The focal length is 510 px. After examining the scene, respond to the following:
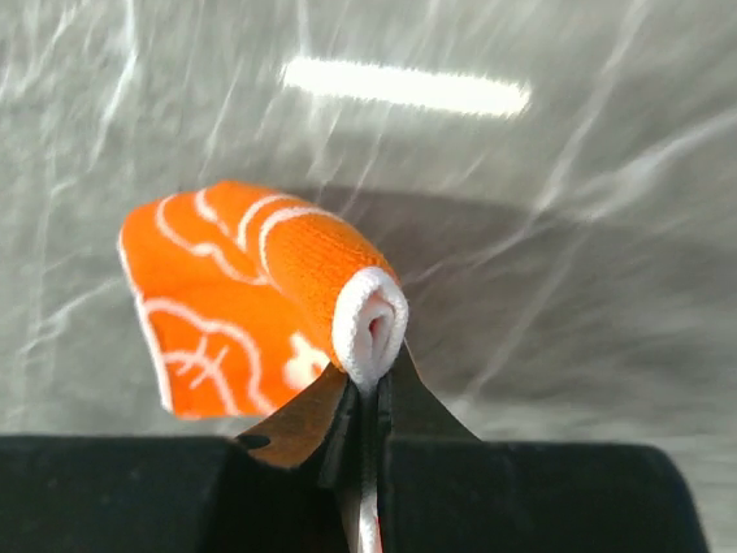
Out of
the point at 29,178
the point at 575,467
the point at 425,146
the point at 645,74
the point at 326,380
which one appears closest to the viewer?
the point at 575,467

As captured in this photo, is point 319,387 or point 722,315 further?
point 722,315

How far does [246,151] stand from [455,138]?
0.112 m

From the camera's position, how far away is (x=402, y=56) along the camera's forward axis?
218mm

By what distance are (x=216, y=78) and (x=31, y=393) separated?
0.320 meters

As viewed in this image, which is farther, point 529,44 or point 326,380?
point 529,44

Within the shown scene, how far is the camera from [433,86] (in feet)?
0.707

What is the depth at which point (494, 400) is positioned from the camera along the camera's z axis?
23.8 centimetres

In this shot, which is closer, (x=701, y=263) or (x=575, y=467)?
(x=575, y=467)

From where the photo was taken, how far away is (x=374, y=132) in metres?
0.232

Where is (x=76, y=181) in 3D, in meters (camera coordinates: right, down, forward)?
(-0.186, -0.060, 0.333)

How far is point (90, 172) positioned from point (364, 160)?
0.192m

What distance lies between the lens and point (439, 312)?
0.240 meters

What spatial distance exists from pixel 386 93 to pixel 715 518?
9.06 inches

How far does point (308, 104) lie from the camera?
0.244 m

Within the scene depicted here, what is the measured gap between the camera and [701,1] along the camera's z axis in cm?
16.7

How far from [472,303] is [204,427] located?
20.5 cm

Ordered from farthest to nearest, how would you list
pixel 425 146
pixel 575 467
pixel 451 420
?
pixel 425 146 > pixel 451 420 > pixel 575 467

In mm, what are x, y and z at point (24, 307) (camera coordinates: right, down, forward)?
(-261, 24, 397)

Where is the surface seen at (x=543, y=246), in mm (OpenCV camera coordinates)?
(74, -12, 211)

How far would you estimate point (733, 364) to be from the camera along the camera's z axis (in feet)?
0.619

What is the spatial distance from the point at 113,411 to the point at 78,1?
26.8 cm

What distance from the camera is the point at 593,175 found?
7.68 inches
